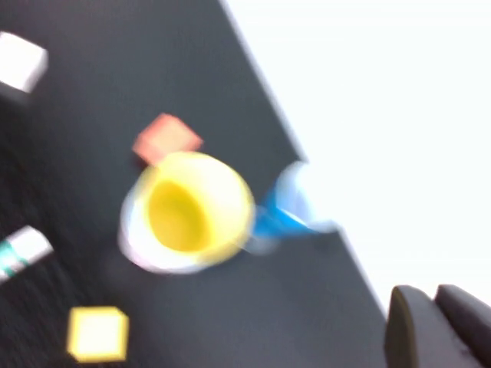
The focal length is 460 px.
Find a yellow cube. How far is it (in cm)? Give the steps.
Location: (97, 329)
Edge pixels: (68, 334), (127, 334)
Size in the image = 127 − 68 = 59 px
Real size ≈ 5.1 cm
Distance from the camera = focal length × real size / size in the image = 460 × 5.1 / 59 = 39.8 cm
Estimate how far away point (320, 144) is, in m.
0.58
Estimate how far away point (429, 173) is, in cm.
49.8
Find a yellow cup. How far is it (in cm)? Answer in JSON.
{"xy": [189, 208], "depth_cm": 39.8}
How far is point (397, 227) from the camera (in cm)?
54.6
